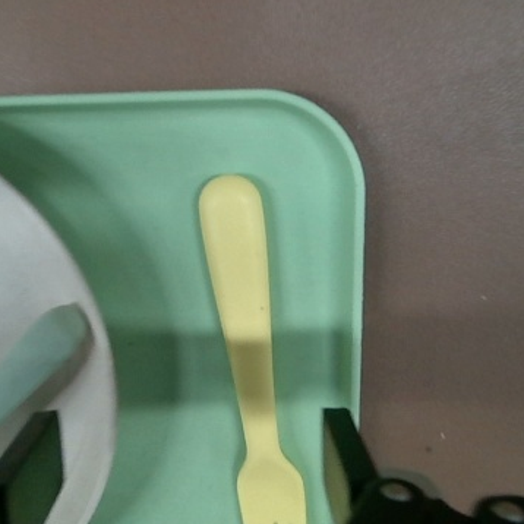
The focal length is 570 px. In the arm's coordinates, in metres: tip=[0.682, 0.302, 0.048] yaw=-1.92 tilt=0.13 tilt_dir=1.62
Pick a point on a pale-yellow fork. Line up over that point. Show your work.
Pale-yellow fork: pixel (253, 353)
Spot straight below the gripper: (214, 359)
Gap right in the image ≈ 0.015 m
Gap up in the image ≈ 0.005 m
Image right, in the arm's axes = (cos(yaw), sin(yaw)) = (cos(-1.92), sin(-1.92)) = (-0.342, -0.940)
Image up, in the arm's axes = (-sin(yaw), cos(yaw)) = (0.940, -0.342)
Move = gap right · image right + gap up · image up = 0.015 · (-0.342, -0.940) + 0.005 · (0.940, -0.342) = (0.000, -0.016) m
New position = tip + move = (0.682, 0.302) + (0.000, -0.016) = (0.682, 0.286) m
Length of the move = √(0.000² + (-0.016)²) = 0.016 m
Lined up before the move (within 0.02 m)? 0.016 < 0.02, so yes
